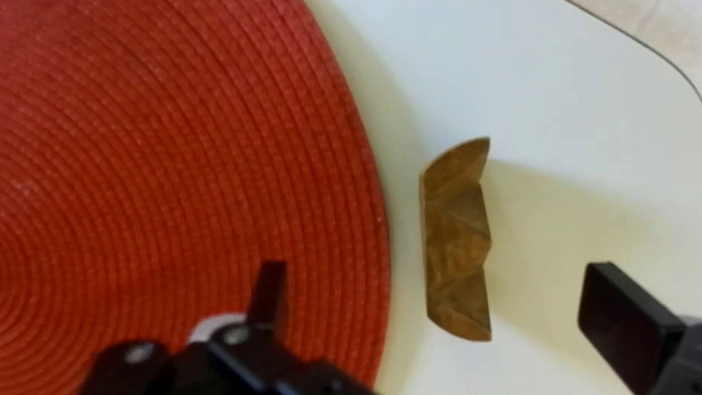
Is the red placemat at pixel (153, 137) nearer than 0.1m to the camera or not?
no
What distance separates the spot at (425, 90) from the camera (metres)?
0.204m
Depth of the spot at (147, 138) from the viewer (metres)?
0.216m
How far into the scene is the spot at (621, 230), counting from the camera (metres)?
0.212m
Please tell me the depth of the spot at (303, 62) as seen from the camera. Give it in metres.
0.204m
